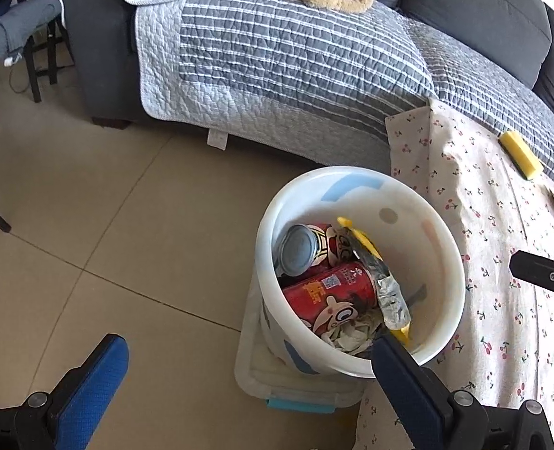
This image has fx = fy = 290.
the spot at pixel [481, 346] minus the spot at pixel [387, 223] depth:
-0.115 m
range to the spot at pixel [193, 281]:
0.487 m
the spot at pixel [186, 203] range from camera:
0.572 m
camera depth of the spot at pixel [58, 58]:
0.844 m
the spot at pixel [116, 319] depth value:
0.420 m
